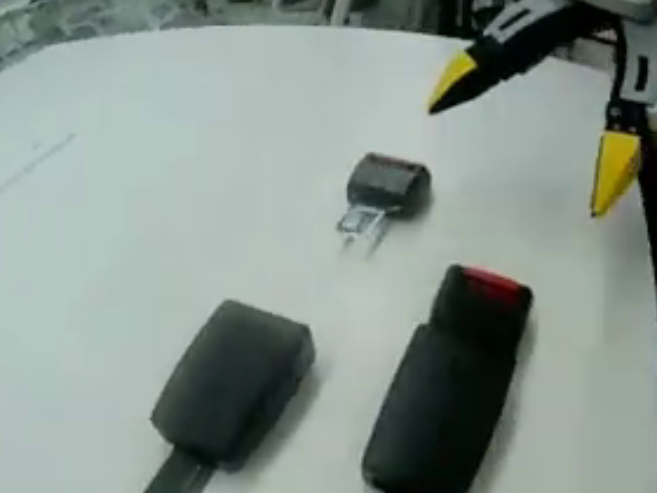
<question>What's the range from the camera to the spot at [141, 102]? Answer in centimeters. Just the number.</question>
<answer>53.8</answer>
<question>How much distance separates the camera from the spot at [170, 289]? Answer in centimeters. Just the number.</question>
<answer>28.8</answer>
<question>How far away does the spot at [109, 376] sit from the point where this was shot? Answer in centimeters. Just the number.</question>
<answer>23.7</answer>
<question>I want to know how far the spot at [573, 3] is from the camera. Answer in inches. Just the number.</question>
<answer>10.2</answer>
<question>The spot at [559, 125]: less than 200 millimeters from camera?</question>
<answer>No.</answer>
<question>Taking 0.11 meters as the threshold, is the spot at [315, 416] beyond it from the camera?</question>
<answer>Yes.</answer>
